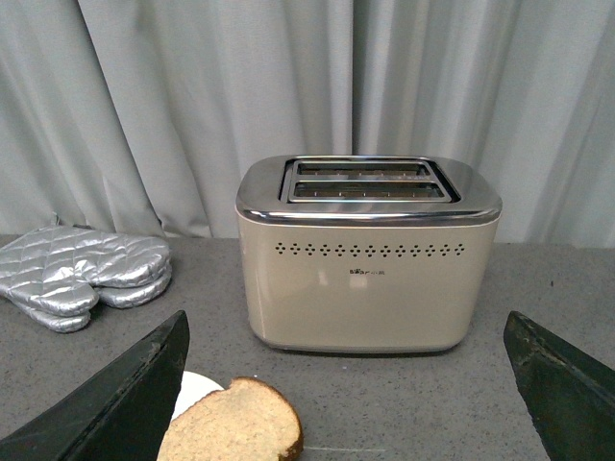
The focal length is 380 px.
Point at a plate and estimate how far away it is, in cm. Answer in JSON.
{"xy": [197, 386], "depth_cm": 36.7}
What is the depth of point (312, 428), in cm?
35.1
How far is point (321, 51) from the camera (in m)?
0.51
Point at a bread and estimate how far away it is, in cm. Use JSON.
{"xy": [246, 422], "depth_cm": 32.4}
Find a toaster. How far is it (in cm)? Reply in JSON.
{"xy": [366, 249], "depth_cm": 33.7}
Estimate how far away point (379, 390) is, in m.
0.38
